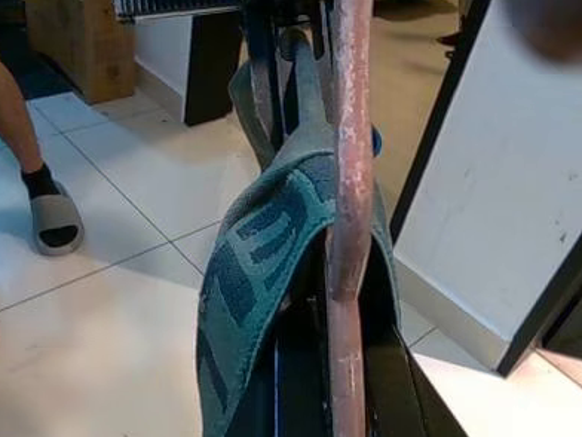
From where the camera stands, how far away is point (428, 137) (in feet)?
3.82

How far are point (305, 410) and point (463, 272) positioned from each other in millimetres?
1188

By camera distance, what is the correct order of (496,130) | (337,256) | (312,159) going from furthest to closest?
(496,130), (312,159), (337,256)

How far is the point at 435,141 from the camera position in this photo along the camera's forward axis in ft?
3.79

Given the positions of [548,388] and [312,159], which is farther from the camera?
[548,388]

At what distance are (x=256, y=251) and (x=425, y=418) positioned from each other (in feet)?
0.14

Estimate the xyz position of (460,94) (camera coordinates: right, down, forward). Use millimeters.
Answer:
(304, -222, 1083)

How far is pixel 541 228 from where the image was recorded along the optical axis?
1.06 meters

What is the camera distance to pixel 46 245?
52.07 inches

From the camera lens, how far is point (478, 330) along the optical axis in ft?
3.97

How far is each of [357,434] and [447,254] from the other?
1.20 m

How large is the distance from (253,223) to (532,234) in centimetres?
105.5

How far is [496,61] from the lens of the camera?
1.02 meters

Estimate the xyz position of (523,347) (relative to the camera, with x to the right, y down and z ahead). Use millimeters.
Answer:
(441, 244, 1139)

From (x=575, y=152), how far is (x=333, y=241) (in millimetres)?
1023

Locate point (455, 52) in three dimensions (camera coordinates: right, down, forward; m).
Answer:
(0.291, -0.294, 1.078)

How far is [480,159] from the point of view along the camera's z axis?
1.10 meters

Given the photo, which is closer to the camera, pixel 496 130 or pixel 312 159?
pixel 312 159

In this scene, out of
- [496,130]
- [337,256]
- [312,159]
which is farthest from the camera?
[496,130]

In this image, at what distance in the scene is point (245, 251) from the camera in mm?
106

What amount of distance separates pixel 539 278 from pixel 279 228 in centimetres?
109.0

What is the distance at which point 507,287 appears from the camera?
3.733 ft
